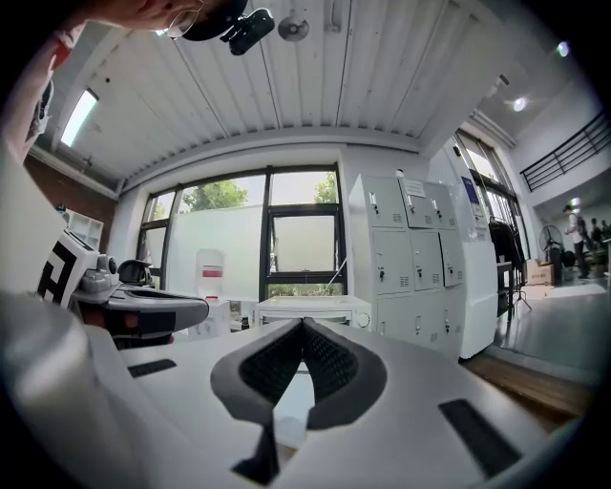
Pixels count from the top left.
greater camera distance (pixel (212, 220), pixel (337, 133)) ... pixel (212, 220)
pixel (236, 301) distance from lens ... 1.64 meters
pixel (212, 220) → pixel (284, 277) length ... 1.28 meters
